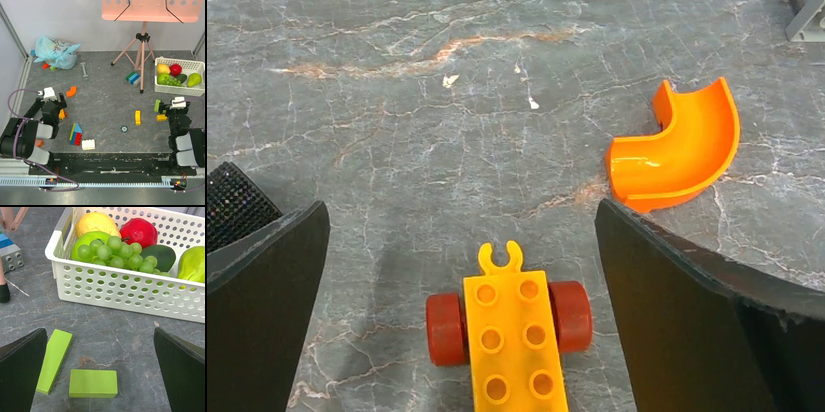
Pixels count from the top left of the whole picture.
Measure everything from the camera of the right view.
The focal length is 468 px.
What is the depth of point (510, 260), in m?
0.185
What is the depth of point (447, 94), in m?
0.253
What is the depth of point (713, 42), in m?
0.268
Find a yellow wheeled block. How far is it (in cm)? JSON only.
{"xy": [516, 331], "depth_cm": 16.7}
